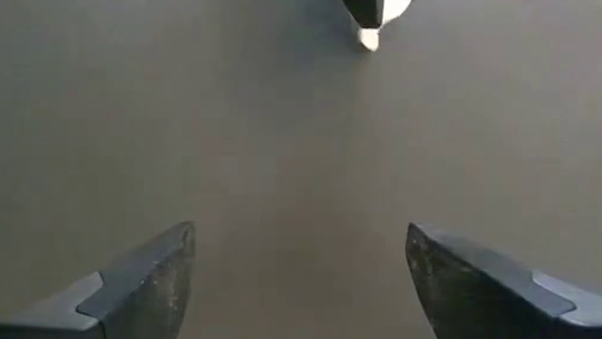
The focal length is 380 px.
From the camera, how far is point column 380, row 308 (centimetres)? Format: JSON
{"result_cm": 21.7}
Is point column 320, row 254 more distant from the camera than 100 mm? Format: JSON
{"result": true}
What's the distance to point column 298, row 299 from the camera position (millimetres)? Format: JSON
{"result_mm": 212}
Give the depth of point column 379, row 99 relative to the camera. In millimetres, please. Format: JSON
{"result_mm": 238}
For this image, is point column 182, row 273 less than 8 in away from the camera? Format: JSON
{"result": true}
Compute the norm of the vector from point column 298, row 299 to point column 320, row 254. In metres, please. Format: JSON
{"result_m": 0.028}
